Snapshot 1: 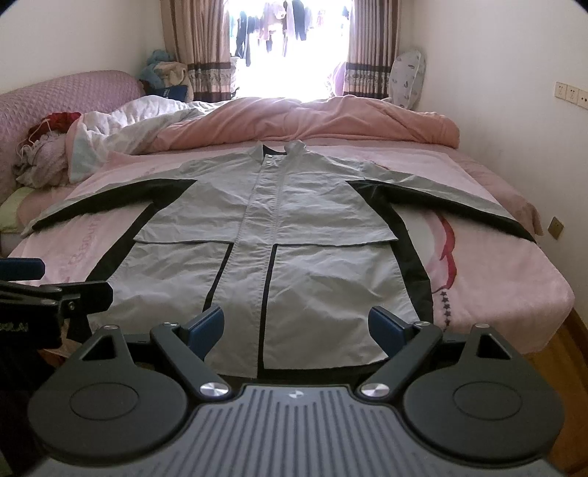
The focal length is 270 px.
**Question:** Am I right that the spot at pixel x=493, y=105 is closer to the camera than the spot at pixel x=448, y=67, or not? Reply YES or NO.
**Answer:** YES

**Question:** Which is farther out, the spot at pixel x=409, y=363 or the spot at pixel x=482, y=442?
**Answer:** spot at pixel x=409, y=363

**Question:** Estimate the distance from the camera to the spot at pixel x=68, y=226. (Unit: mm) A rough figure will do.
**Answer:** 466

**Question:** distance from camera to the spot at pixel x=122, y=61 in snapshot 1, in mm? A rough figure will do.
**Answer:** 1591

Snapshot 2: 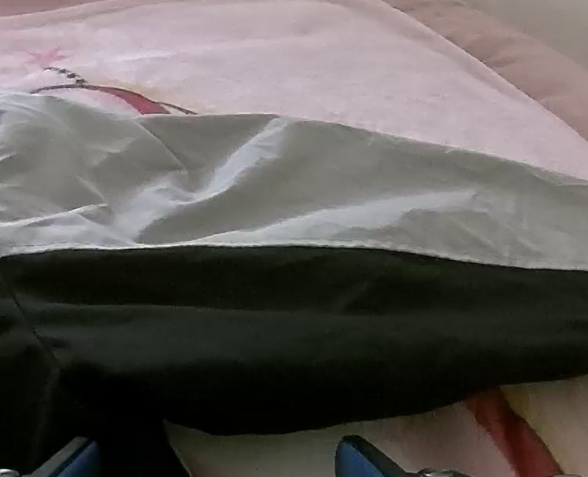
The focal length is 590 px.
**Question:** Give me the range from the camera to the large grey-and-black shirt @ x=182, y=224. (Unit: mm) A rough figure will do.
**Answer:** 239

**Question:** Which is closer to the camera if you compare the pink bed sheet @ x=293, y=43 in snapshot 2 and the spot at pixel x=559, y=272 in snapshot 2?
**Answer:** spot at pixel x=559, y=272 in snapshot 2

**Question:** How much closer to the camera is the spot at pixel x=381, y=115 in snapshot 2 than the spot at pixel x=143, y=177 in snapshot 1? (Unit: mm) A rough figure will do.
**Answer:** 311

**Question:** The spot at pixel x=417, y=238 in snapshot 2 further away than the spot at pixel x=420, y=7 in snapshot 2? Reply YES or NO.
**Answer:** NO

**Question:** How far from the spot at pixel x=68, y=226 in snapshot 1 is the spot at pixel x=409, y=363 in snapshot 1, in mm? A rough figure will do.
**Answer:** 696

